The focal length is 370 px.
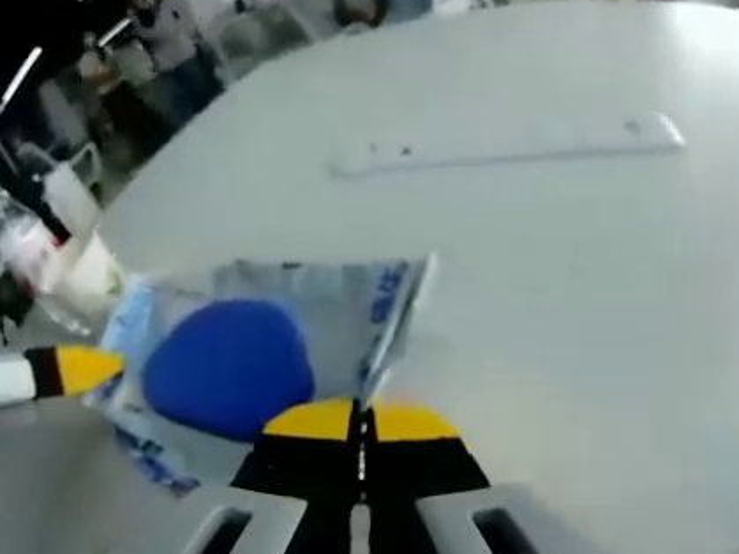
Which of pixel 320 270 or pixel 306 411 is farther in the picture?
pixel 320 270

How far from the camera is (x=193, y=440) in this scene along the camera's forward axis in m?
0.149

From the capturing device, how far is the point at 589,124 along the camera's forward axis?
253 millimetres

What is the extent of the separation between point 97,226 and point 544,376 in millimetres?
599

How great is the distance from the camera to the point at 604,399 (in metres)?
0.132

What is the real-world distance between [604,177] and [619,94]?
14.3 cm

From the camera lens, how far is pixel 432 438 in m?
0.090

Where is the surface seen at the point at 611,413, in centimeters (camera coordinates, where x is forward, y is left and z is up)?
(12.7, -10.2, -6.1)

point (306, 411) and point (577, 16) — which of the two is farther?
point (577, 16)

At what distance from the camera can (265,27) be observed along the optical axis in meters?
1.918

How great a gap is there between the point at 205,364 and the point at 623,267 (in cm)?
21.9

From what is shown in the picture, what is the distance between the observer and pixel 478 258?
207 millimetres

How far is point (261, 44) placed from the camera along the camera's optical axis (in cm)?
204.6

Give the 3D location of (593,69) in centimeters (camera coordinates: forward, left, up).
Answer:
(31.2, -25.3, 22.0)

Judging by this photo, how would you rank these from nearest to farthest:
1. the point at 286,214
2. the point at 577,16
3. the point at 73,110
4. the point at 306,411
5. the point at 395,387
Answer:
the point at 306,411, the point at 395,387, the point at 286,214, the point at 577,16, the point at 73,110

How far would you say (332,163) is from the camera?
0.333 metres

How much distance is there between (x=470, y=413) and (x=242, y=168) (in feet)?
1.181

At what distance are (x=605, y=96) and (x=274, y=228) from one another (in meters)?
0.329

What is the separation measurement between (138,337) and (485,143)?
29.3 centimetres

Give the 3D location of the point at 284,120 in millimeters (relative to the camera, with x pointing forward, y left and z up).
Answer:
(458, 113, 206)

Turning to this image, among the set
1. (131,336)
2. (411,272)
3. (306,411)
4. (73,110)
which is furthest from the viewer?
(73,110)

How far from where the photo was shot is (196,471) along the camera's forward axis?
137 mm

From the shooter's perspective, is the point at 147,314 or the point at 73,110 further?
the point at 73,110
